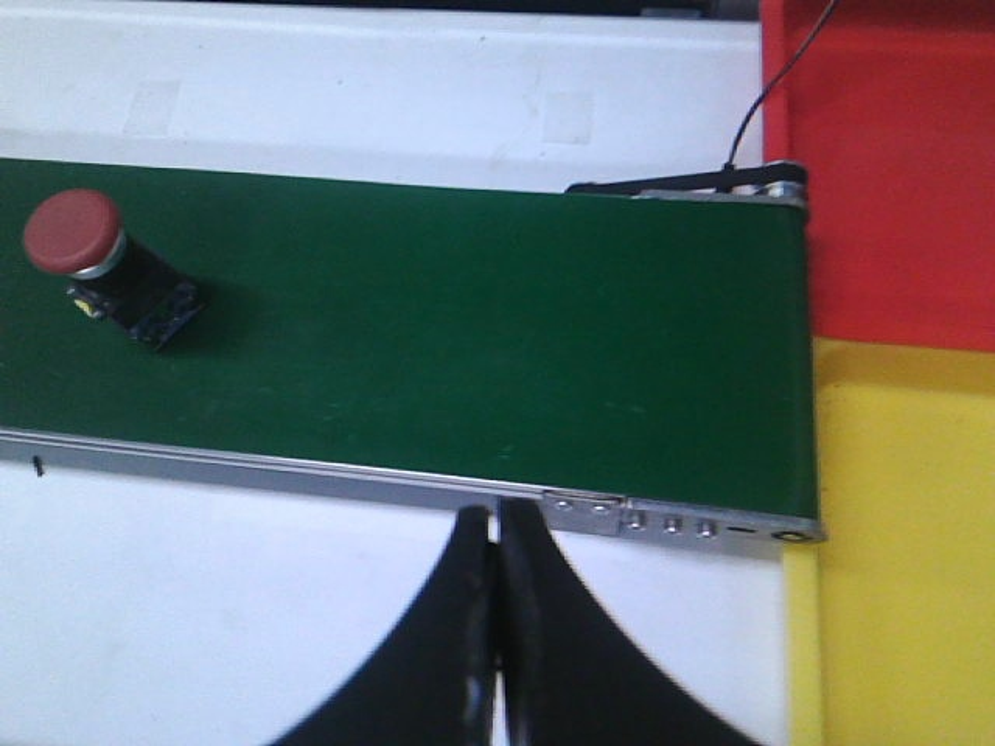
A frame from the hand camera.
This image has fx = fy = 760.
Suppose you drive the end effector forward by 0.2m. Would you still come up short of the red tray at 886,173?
yes
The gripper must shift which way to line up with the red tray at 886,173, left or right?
right
